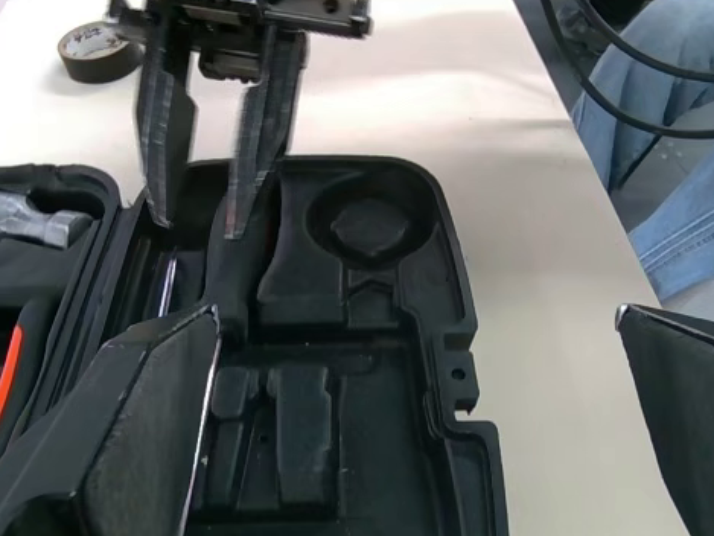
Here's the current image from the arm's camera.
**Give an estimate of the distance between the small dark tape roll at (82, 47) and pixel (49, 395). (Unit: cm) Format: JSON**
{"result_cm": 28.7}

**I want to know how far pixel (413, 320) is from pixel (3, 9). (Unit: cm) Format: JSON**
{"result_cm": 44.5}

**is pixel (440, 369) nearer to camera compared to pixel (3, 9)
Format: JSON**
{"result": true}

**In terms of distance to the camera, which is greater: pixel (452, 303) or the small dark tape roll at (82, 47)? Format: JSON**
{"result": "small dark tape roll at (82, 47)"}

**Which sits closer to the camera, pixel (399, 294) or pixel (49, 395), in this frame? Format: JSON**
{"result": "pixel (49, 395)"}

**please estimate depth for pixel (413, 320)
(Unit: cm) Format: JSON**
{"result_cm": 23.0}

**how far is it pixel (399, 294) to pixel (294, 226)
(Unit: cm) Format: JSON**
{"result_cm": 5.8}

**What's the camera's distance to pixel (294, 226)? (Unit: cm) Format: JSON**
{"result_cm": 26.4}

